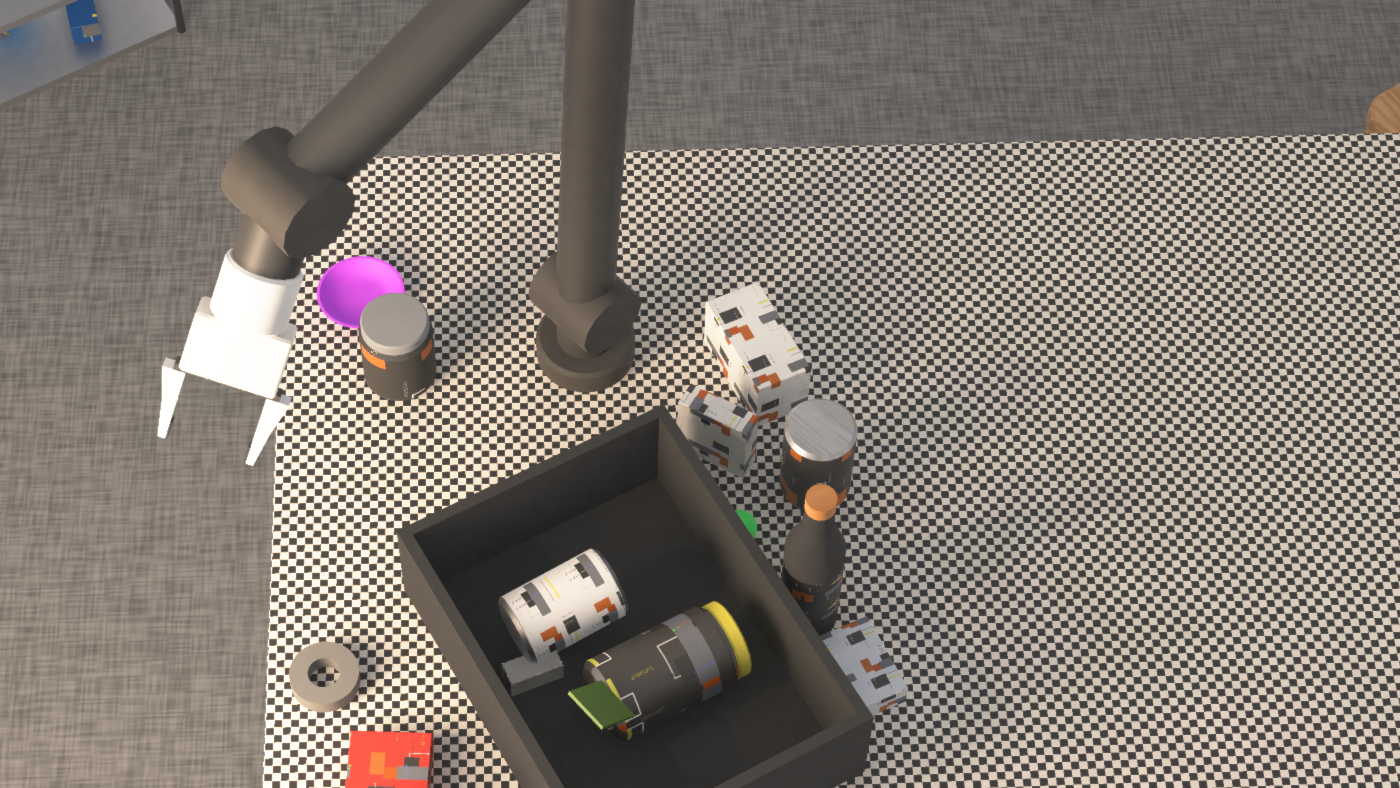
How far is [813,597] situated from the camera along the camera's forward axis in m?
2.752

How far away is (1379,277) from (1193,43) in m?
1.329

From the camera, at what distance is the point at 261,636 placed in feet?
12.324

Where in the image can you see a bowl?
[355,287]

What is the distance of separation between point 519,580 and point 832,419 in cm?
35.6

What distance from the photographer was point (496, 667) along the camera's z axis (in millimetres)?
2799

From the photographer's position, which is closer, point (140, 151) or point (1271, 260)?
point (1271, 260)

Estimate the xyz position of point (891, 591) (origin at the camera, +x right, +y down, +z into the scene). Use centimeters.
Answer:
(19.5, 20.1, 286.0)

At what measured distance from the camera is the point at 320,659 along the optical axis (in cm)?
278.3

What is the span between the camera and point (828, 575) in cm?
272.0

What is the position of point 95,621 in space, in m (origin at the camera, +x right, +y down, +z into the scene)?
(-0.808, 0.304, 3.762)

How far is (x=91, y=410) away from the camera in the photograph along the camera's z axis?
394.0 centimetres

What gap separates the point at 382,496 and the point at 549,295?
0.270 metres

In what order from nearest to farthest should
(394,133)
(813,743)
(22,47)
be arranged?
1. (394,133)
2. (813,743)
3. (22,47)

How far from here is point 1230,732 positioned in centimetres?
278.4

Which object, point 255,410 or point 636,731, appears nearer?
point 636,731

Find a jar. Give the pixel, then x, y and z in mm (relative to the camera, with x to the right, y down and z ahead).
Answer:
(672, 666), at (-26, 262, 2712)

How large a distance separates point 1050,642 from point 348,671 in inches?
27.63

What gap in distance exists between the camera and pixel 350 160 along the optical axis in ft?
7.979
